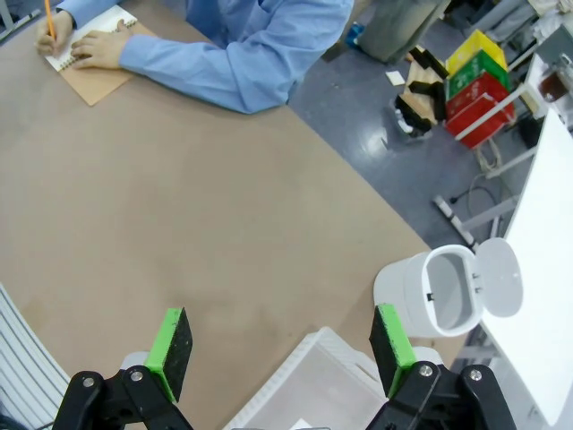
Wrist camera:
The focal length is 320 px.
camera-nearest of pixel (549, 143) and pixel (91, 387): pixel (91, 387)
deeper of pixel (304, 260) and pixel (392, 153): pixel (392, 153)
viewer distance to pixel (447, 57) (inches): 93.5
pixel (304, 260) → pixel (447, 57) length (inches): 109.4
